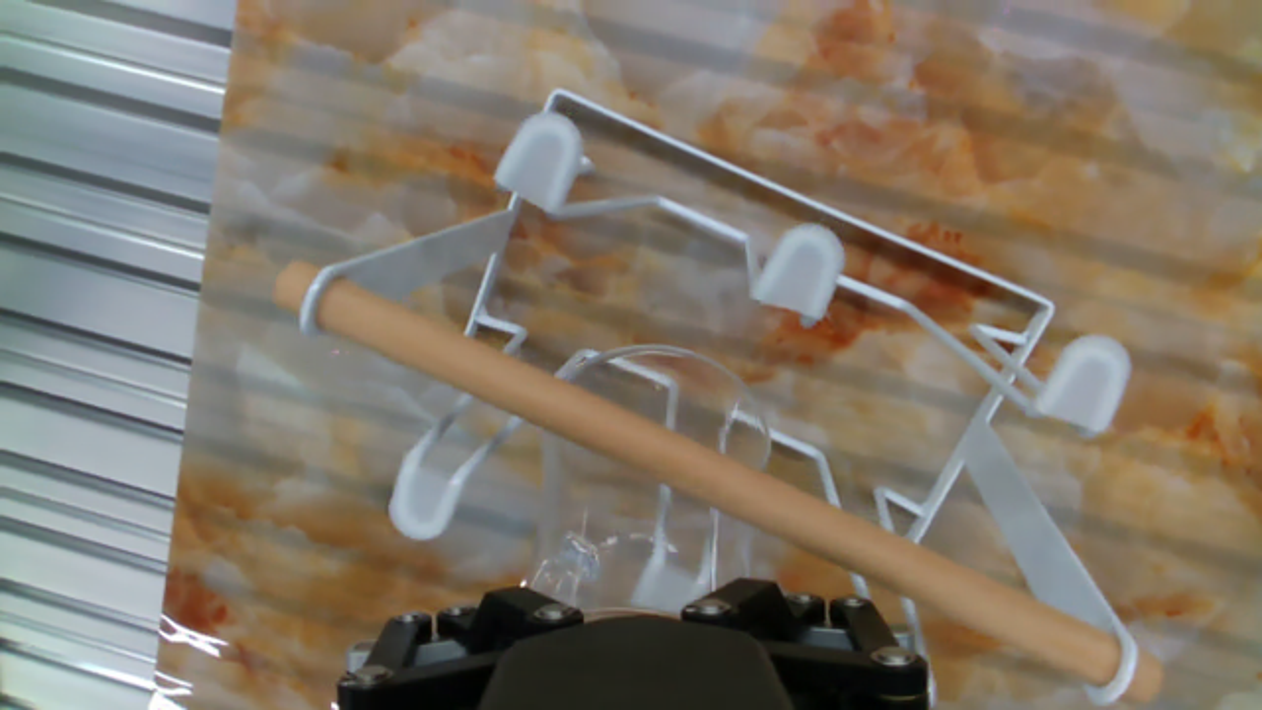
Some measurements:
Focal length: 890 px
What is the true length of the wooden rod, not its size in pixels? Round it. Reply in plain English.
0.22 m, roughly.
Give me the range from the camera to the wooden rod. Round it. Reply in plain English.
Depth: 0.23 m.
